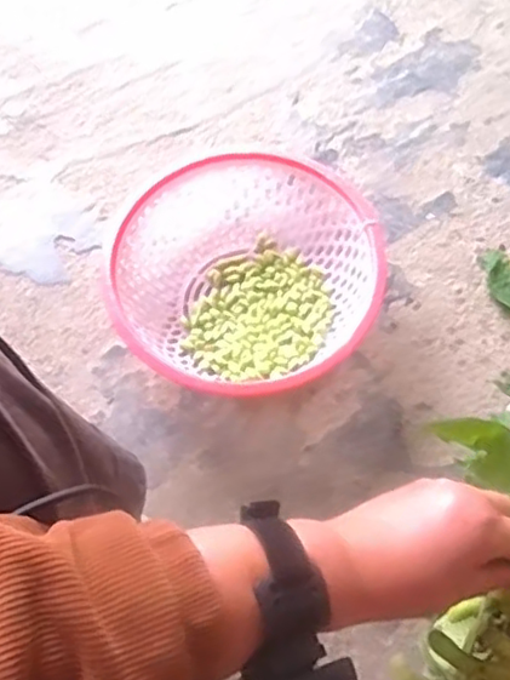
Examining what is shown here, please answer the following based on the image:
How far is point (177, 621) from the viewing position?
0.321 meters

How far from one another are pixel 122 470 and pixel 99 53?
662mm

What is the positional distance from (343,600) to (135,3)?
0.946 m

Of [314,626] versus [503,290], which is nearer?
[314,626]

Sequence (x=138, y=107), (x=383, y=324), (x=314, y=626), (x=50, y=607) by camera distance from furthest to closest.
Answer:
(x=138, y=107) > (x=383, y=324) > (x=314, y=626) > (x=50, y=607)

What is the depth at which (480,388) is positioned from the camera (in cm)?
79.4

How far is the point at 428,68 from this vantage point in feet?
3.266

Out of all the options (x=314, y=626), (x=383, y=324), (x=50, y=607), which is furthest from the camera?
(x=383, y=324)

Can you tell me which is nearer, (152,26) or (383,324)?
(383,324)

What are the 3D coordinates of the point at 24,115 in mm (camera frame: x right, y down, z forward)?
(-291, -282, 986)

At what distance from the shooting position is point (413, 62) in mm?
1001

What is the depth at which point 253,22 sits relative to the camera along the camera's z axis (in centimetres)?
103.9

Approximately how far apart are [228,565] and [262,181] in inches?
22.66

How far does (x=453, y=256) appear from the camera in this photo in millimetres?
870

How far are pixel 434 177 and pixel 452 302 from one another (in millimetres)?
173

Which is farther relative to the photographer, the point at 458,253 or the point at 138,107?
the point at 138,107

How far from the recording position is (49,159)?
37.48 inches

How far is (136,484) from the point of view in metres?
0.590

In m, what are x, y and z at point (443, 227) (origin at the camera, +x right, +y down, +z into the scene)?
(0.222, -0.132, 0.889)

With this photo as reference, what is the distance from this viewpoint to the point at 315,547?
37.4 cm

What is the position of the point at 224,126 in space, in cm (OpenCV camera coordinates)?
(-3.7, -26.5, 96.3)

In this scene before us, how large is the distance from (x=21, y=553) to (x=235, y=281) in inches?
22.26

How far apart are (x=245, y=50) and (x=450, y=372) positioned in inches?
20.24
